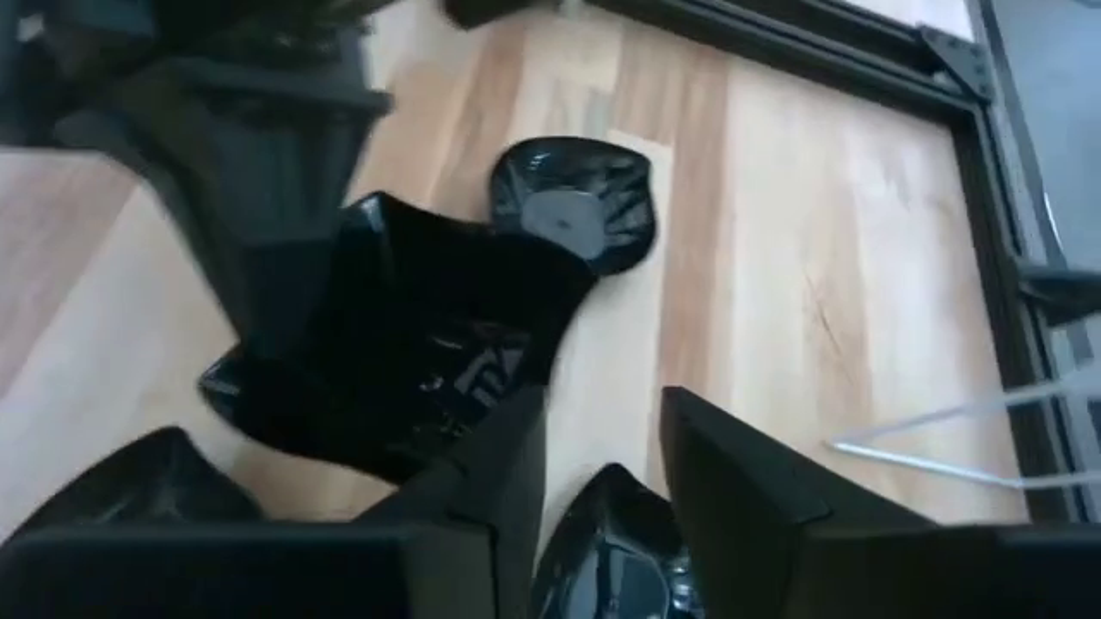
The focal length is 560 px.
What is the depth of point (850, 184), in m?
0.380
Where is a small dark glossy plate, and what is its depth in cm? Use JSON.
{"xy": [572, 196], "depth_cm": 30.0}
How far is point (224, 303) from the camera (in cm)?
15.4
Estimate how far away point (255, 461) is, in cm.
22.9
